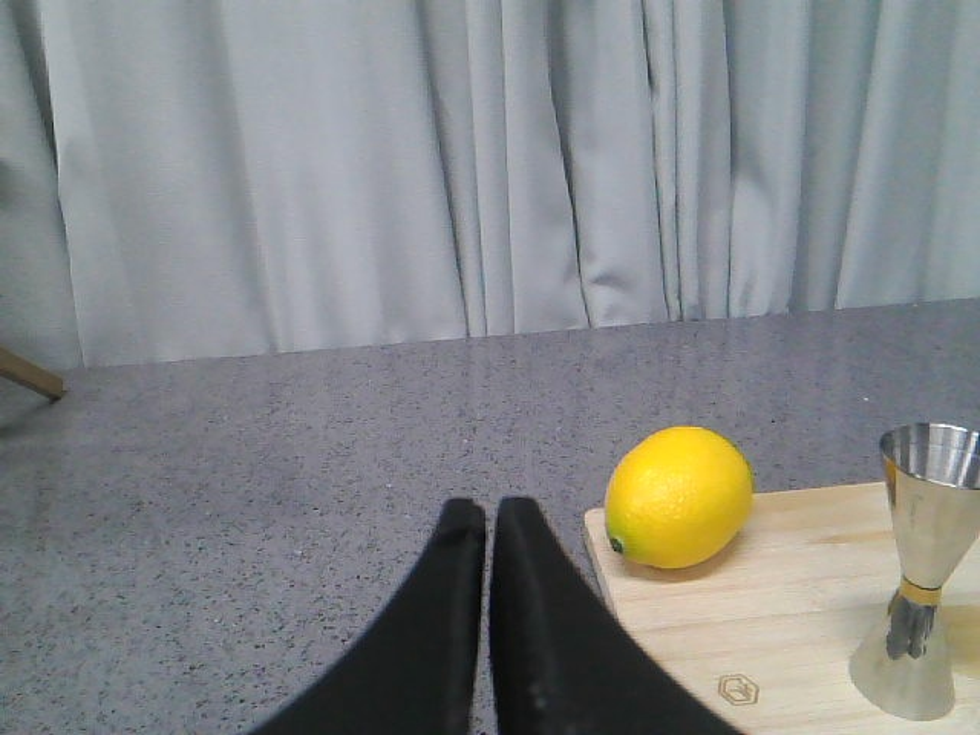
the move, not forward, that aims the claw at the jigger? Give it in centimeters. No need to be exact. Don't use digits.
Seventeen centimetres right and seventeen centimetres down.

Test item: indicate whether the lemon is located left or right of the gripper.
Right.

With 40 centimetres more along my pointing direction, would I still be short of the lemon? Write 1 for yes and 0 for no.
0

